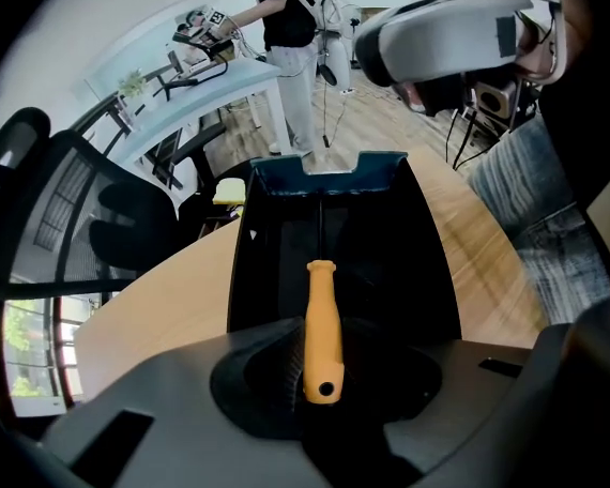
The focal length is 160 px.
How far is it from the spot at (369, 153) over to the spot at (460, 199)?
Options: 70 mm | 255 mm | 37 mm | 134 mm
134 mm
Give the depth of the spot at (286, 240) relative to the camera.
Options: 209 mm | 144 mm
144 mm
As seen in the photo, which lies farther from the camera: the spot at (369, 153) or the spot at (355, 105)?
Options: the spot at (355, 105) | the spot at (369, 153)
the spot at (355, 105)
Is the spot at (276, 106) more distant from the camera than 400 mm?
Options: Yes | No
Yes
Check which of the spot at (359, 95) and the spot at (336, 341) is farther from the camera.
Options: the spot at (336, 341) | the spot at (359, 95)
the spot at (359, 95)
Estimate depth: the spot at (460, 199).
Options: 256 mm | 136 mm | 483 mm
136 mm
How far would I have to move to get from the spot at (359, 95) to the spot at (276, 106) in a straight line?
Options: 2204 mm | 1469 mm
2204 mm
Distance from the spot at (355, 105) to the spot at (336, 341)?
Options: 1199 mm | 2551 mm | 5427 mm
2551 mm
